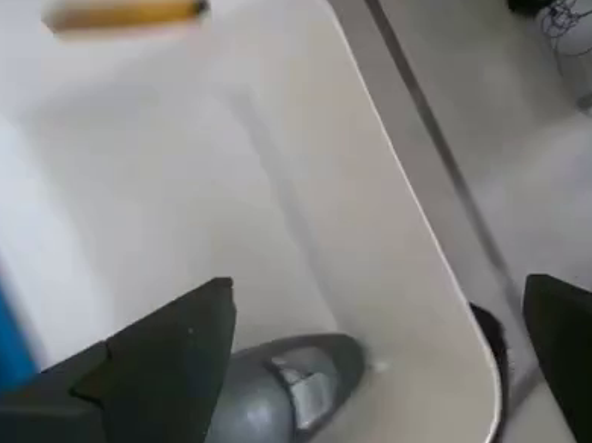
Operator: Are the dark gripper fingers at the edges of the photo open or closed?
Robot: Open
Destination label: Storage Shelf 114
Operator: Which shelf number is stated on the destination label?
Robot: The destination label states shelf number 114.
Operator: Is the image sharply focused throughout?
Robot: No, the image is soft, with noticeable blur in parts.
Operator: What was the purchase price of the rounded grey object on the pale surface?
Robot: Cannot be determined from the photo
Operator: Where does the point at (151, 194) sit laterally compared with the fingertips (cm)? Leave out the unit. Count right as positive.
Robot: -9.3
